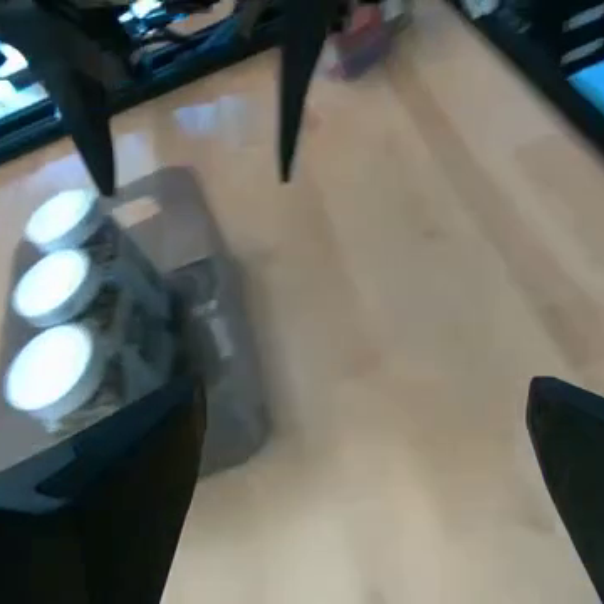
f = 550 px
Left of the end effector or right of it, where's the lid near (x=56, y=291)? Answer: left
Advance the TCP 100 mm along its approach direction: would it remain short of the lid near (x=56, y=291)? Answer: yes
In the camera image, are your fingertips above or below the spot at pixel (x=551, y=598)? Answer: above
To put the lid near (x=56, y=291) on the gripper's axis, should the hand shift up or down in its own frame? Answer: down
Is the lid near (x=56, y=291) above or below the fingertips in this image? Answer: above
